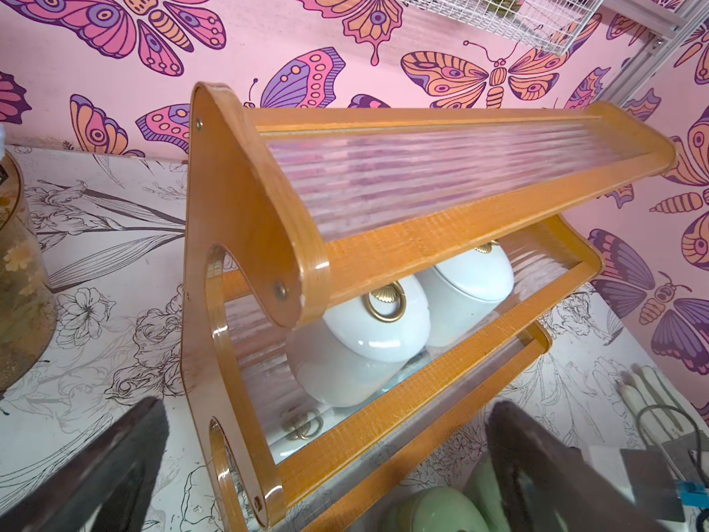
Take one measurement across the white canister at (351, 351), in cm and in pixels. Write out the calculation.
Physical size ≈ 9.2 cm
Edge pixels: (299, 383), (427, 305)
Size in the image = √((427 − 299)² + (383 − 305)²) = 150 px
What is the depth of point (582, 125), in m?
0.353
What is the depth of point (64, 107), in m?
0.459
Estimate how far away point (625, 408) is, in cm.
51.6
